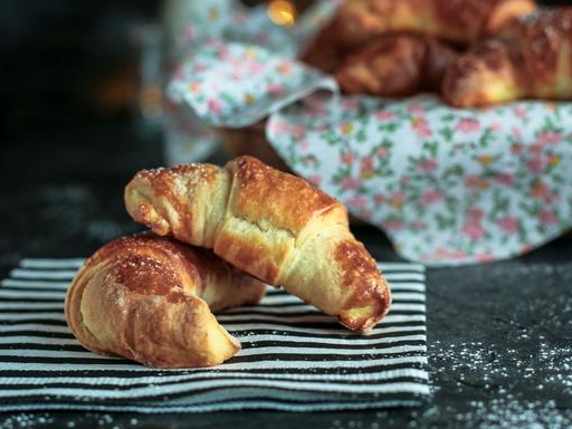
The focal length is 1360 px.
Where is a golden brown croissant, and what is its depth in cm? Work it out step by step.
Pixel: (266, 232)
Endpoints: (139, 172), (389, 293)
Size in pixels = √((389 − 139)² + (293 − 172)²) = 278 px
Physical size ≈ 12.5 cm
Distance = focal length × physical size ÷ size in pixels = 1360 × 12.5 ÷ 278 = 61.2 cm
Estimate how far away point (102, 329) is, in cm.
58.3
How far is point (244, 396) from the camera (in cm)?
55.5
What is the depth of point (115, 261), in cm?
59.5
